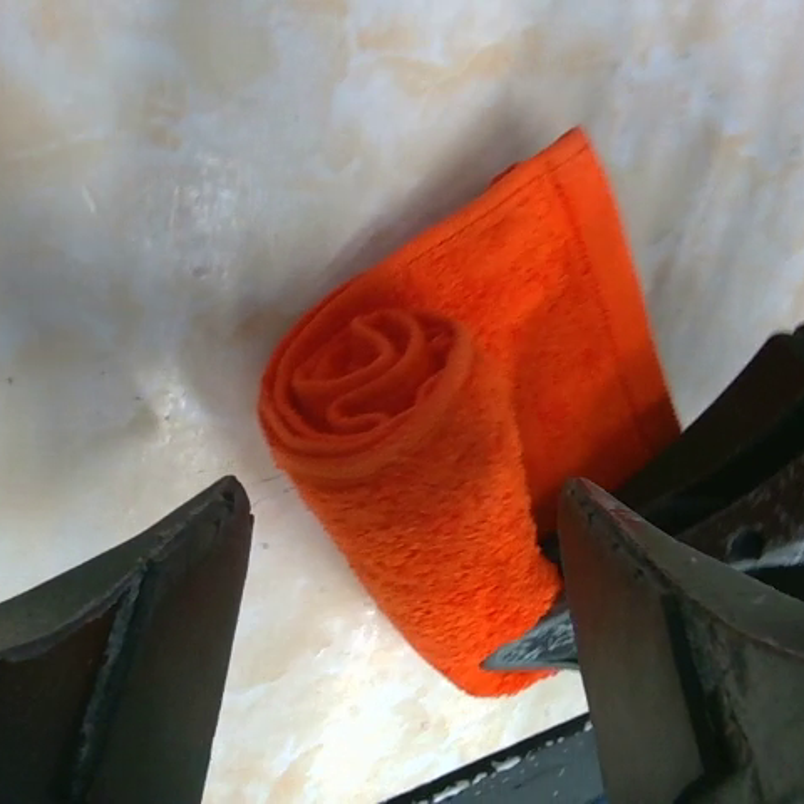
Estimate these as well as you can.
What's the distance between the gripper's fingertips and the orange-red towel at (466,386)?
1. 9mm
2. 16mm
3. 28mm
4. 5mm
3
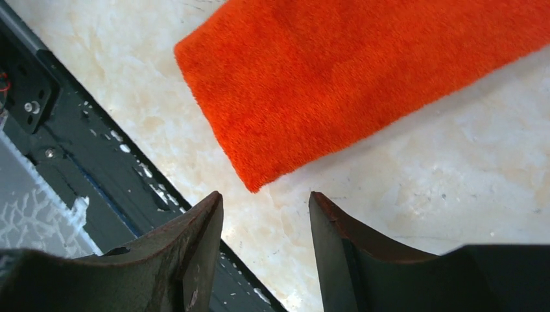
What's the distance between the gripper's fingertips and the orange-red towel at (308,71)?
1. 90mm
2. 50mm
1
